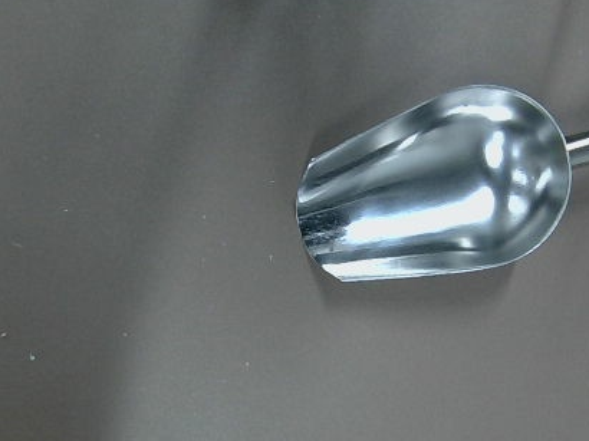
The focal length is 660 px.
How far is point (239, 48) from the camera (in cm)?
37.4
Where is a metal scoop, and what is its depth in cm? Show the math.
Position in the image: (456, 186)
Edges: (489, 87), (541, 242)
Size in pixels = sqrt((541 - 489)^2 + (242 - 87)^2) = 163 px
Real size ≈ 8.8 cm
Depth = focal length * real size / size in pixels = 660 * 8.8 / 163 = 35.6 cm
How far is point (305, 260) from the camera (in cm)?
38.4
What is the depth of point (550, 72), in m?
0.40
